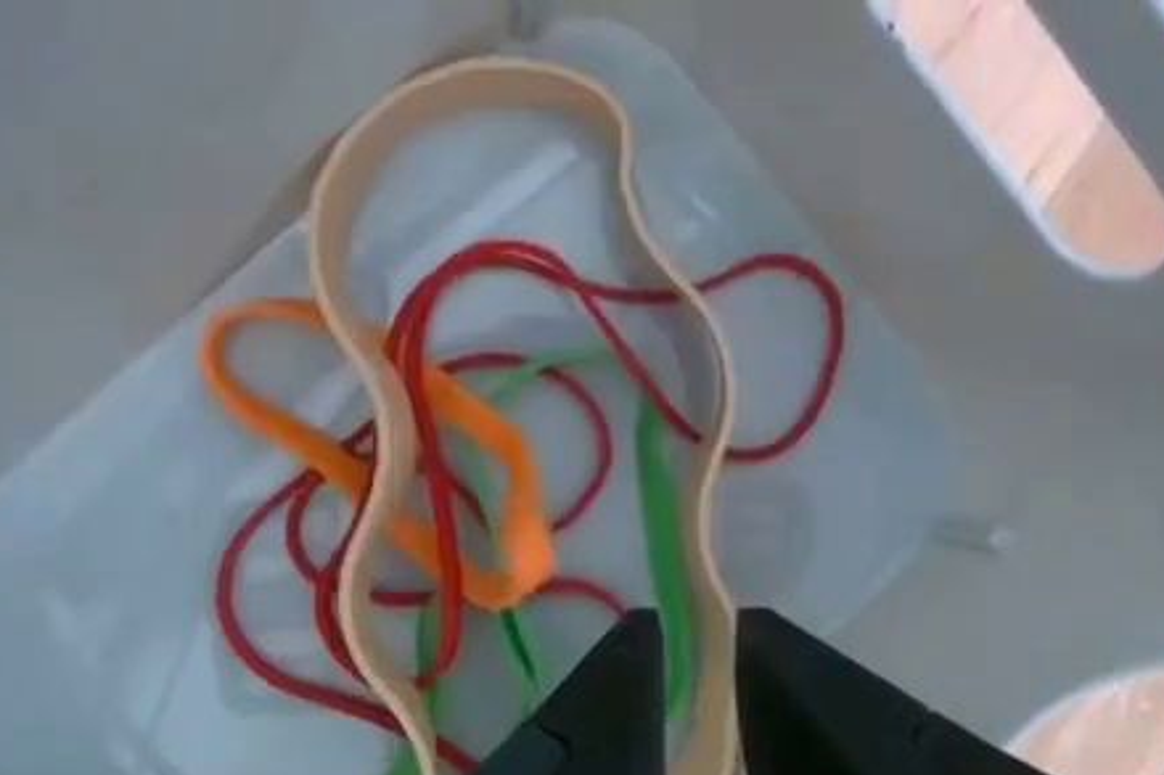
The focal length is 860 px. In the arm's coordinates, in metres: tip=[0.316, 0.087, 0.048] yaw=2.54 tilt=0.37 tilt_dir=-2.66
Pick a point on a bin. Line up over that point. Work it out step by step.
Bin: at (51, 160)
Where the gripper would land: (619, 579)
Error right in the image ~ -0.074 m
Error up in the image ~ 0.056 m
Image right, in the arm's axes = (cos(yaw), sin(yaw)) = (cos(2.54), sin(2.54)) = (-0.824, 0.566)
Image up, in the arm's axes = (-sin(yaw), cos(yaw)) = (-0.566, -0.824)
Move = error right * image right + error up * image up = -0.074 * (-0.824, 0.566) + 0.056 * (-0.566, -0.824) = (0.029, -0.088) m
Goal = tip + move = (0.316, 0.087) + (0.029, -0.088) = (0.345, -0.001) m
Distance to move = sqrt(0.029**2 + (-0.088)**2) = 0.093 m
Already lined up (within 0.02 m)? 0.093 >= 0.02, so no
